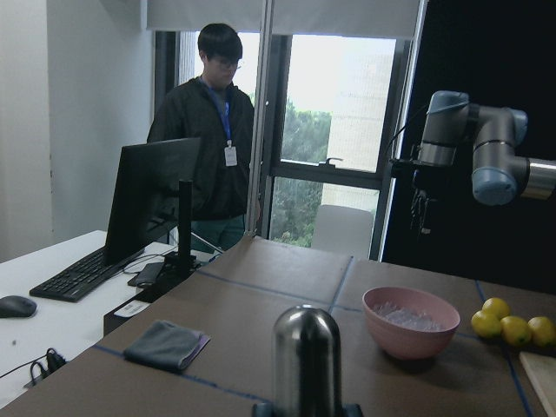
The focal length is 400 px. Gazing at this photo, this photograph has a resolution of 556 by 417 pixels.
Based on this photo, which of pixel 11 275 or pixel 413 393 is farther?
pixel 11 275

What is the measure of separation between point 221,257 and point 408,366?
67.2 cm

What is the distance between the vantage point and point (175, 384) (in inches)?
27.18

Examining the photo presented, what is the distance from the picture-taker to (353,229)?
2.410 metres

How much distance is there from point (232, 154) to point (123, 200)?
862 millimetres

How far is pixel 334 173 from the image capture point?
2.745m

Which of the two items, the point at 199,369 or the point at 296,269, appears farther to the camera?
the point at 296,269

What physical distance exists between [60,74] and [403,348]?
2.135 metres

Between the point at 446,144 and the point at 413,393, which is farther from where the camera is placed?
the point at 446,144

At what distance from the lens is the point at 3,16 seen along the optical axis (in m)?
1.998

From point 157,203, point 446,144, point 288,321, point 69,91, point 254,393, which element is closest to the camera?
point 288,321

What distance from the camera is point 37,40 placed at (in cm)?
198.0

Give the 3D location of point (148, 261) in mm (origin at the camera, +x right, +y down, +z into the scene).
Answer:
(-455, 180, 1423)

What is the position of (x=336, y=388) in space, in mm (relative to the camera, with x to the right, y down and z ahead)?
(20, 62, 141)

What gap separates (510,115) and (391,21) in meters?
1.709

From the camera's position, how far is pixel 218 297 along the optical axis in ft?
3.345

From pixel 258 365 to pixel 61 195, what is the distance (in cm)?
189.8

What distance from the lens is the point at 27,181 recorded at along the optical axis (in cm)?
218.3

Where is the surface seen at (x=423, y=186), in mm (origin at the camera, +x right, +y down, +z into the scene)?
(317, -54, 882)

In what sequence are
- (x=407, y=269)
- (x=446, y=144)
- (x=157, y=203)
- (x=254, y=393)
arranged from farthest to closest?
1. (x=407, y=269)
2. (x=157, y=203)
3. (x=446, y=144)
4. (x=254, y=393)

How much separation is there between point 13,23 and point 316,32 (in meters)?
1.604

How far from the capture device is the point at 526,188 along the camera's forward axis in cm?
75.6

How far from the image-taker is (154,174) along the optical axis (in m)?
1.151
